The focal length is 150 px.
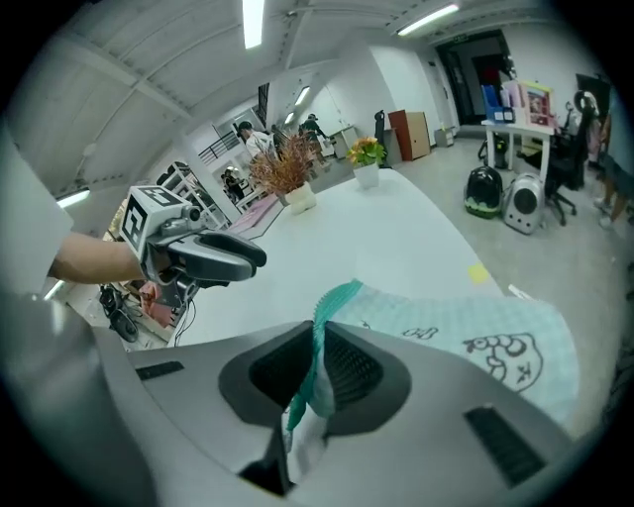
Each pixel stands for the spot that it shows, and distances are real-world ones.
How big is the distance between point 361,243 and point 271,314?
19.1 centimetres

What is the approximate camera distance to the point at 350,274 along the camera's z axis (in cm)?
21.5

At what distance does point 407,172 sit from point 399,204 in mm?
2440

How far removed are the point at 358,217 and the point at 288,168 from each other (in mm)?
254

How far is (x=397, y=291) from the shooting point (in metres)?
0.162

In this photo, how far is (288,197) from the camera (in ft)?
1.562

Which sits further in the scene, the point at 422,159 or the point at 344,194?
the point at 422,159

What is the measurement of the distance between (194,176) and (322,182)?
2.743 meters

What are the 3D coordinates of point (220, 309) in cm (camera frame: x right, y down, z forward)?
(-22.8, 13.8, 29.3)

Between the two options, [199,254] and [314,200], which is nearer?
[199,254]

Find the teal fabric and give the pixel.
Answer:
[315,368]

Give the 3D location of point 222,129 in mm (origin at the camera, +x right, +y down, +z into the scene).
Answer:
(-3686, -4580, 4138)

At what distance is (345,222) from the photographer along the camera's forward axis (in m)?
0.331

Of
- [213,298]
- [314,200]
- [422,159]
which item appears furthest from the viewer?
[422,159]

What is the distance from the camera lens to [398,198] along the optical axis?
308 millimetres

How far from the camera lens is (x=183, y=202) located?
0.167m

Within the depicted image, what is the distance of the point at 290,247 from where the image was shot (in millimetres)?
356

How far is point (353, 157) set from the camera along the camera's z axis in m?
0.372
